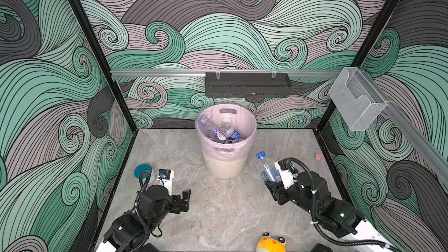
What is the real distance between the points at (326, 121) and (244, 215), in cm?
78.3
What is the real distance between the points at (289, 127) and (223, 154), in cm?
67.9
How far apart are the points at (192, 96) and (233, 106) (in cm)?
29.1
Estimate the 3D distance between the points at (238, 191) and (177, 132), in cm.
53.5
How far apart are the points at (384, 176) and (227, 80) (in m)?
0.799
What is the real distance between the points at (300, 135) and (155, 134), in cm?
90.2
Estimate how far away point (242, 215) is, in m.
0.887
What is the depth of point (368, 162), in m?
0.889
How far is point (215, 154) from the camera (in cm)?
80.7
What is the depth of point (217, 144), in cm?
77.9
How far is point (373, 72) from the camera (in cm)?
85.0
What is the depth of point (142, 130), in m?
1.234
